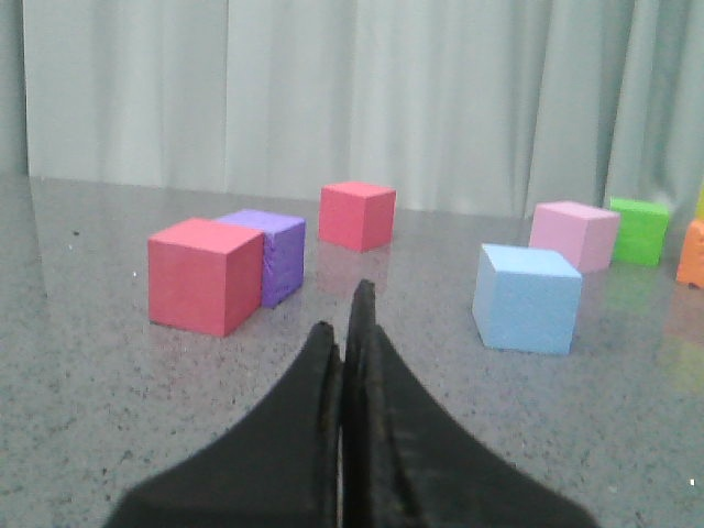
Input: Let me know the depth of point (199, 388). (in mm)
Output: 312 millimetres.
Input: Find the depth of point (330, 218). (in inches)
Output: 23.4 inches.
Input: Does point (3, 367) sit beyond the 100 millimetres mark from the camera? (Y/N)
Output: Y.
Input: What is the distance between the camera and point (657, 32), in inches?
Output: 28.1 inches.
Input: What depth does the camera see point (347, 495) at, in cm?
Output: 8.7 centimetres.
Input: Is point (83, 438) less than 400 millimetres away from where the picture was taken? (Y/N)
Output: Y.
